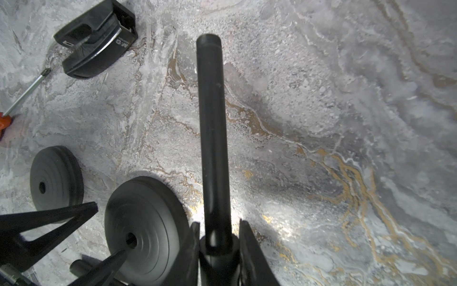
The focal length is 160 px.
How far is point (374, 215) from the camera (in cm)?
11.5
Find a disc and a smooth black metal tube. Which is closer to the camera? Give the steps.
Disc: pixel (146, 224), depth ≈ 16.8 cm
Smooth black metal tube: pixel (211, 99), depth ≈ 7.8 cm
Compare the depths: 7.8 < 16.8
Answer: smooth black metal tube
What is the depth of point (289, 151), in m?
0.13
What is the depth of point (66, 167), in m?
0.23
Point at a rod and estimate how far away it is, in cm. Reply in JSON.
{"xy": [45, 73], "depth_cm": 25.3}
